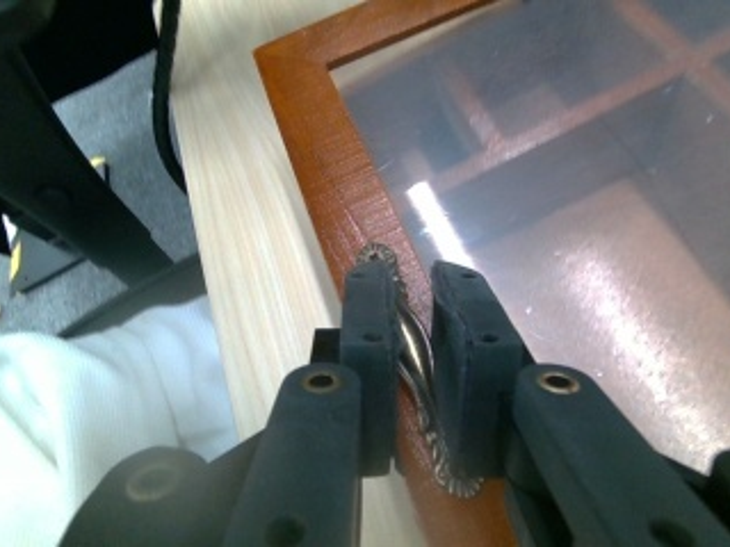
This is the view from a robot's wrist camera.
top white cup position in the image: not found
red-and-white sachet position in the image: not in view
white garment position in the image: column 55, row 399
